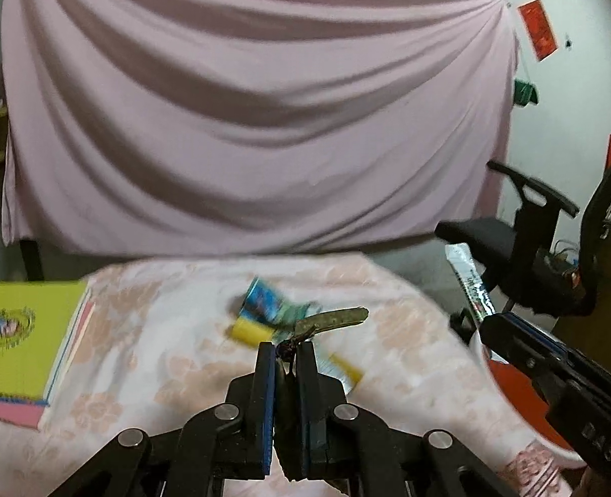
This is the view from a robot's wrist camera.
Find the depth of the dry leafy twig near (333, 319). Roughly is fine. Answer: 6 inches
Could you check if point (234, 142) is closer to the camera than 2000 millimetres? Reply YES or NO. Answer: YES
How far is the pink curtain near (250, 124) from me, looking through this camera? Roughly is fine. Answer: 33 inches
